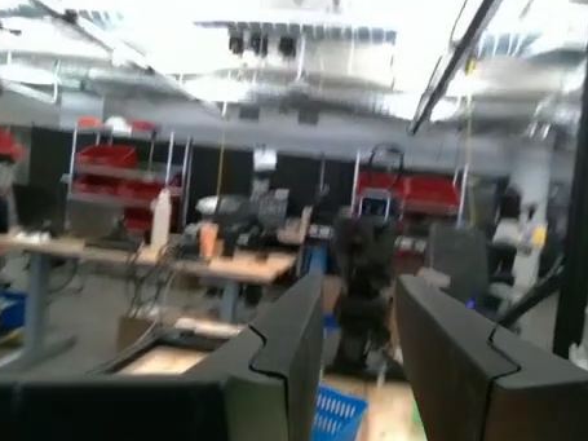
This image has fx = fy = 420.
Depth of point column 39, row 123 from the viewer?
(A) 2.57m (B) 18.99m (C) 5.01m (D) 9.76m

C

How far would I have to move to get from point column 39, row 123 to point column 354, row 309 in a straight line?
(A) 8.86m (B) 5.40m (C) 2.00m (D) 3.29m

B

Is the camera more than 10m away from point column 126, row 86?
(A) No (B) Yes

A

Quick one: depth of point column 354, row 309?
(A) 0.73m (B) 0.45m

A

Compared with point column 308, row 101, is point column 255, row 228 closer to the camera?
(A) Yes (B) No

A

